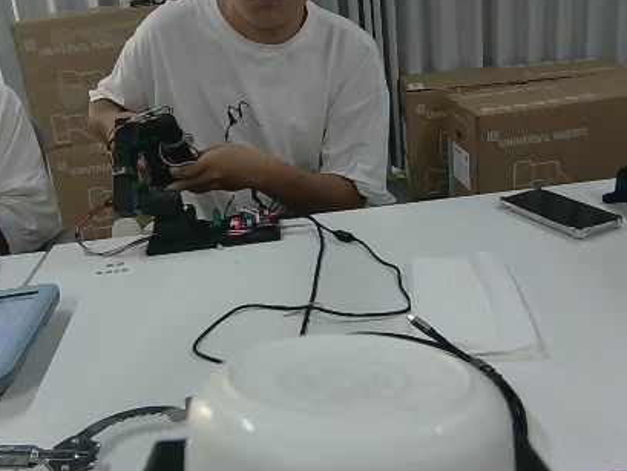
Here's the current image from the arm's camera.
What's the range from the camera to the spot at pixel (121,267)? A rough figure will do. Roughly 100 centimetres.
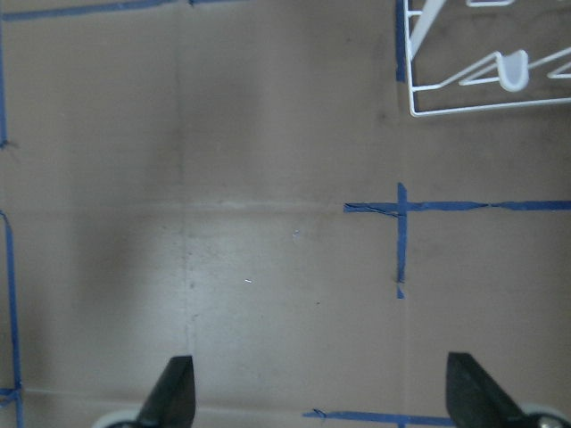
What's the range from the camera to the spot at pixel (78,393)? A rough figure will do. Roughly 53 centimetres.
